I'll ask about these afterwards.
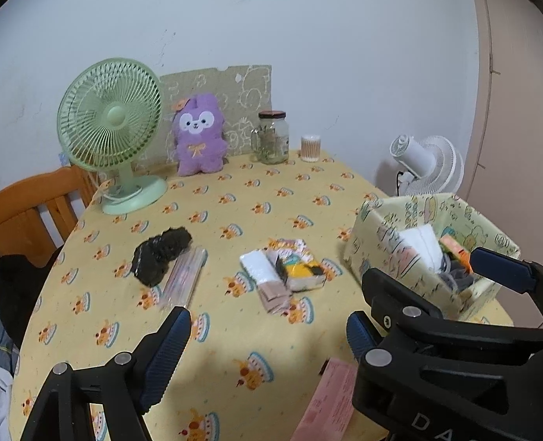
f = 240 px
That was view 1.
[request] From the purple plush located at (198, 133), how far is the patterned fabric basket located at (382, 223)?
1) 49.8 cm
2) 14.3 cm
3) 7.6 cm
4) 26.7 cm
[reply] 1)
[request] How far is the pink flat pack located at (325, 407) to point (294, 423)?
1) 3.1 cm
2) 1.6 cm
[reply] 1)
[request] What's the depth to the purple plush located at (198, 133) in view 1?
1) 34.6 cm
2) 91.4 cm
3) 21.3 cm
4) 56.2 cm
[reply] 4)
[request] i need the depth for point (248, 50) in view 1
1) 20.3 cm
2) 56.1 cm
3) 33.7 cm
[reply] 2)
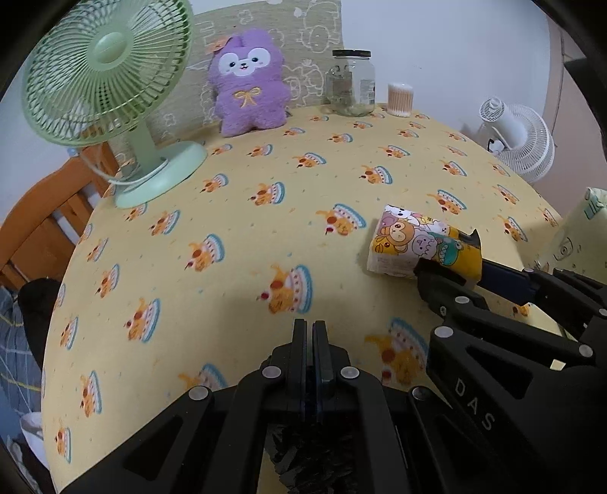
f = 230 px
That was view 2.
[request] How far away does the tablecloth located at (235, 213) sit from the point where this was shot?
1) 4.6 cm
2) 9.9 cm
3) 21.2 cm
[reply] 3)
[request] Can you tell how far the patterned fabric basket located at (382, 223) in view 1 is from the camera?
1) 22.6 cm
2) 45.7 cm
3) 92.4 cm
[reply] 1)
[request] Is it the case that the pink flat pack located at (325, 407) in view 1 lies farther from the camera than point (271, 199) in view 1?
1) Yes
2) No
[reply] 2)
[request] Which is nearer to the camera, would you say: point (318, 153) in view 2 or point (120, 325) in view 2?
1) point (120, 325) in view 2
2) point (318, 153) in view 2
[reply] 1)
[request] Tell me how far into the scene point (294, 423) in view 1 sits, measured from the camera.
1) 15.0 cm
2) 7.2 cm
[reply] 1)
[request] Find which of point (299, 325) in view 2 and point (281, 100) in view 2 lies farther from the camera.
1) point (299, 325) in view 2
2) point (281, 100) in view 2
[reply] 2)
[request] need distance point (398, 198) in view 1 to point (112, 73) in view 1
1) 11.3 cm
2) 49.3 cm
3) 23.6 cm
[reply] 2)
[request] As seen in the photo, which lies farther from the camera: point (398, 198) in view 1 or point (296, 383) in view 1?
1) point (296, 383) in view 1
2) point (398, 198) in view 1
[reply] 2)
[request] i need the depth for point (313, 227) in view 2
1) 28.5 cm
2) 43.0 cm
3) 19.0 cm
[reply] 3)
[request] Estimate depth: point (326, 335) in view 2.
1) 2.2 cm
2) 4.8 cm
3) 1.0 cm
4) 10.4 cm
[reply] 4)
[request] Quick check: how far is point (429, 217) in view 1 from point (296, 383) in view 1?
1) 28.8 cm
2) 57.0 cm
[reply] 1)
